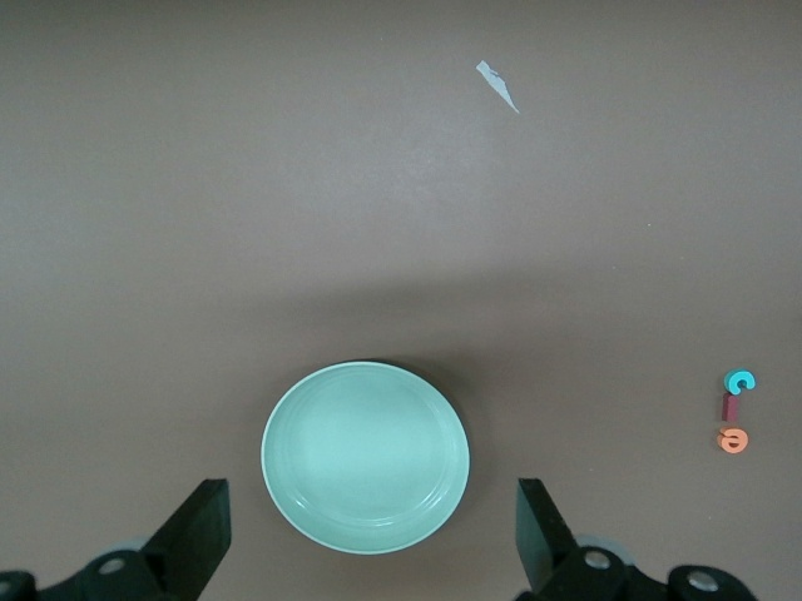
Input: Does a 40 cm opening suffice to grasp the green plate located at (366, 460) across its width?
Output: yep
